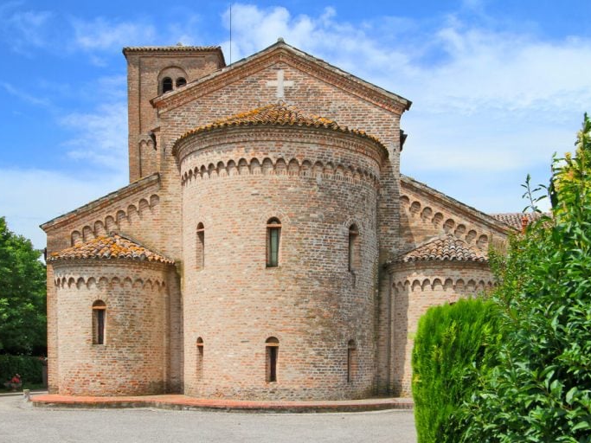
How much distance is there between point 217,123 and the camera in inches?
818

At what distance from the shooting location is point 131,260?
859 inches

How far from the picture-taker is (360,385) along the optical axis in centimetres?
2104

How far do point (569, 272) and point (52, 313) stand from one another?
66.2 feet

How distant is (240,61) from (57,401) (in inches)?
483

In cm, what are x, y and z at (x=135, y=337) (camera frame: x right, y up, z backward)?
(-509, -367, -2181)

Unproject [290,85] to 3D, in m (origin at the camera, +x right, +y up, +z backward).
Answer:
(-0.18, 4.66, -23.58)

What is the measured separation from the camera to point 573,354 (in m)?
6.08

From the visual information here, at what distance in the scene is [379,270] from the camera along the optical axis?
2281cm

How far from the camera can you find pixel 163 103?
2368 cm

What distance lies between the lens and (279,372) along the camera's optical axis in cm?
1982

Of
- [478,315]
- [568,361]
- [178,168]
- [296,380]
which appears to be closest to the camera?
[568,361]

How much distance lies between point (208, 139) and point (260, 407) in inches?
319

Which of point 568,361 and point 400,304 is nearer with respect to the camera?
point 568,361

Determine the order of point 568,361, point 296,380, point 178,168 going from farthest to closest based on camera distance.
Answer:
point 178,168 > point 296,380 > point 568,361

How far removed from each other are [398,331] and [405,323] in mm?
414

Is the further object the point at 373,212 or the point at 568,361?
the point at 373,212

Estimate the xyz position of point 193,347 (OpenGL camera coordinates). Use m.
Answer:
(-3.16, -3.89, -21.24)

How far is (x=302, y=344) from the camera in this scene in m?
20.0

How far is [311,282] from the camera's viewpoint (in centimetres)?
2031

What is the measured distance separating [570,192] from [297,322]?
44.4ft

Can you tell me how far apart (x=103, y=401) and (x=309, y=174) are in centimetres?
892

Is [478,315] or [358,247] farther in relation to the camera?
[358,247]
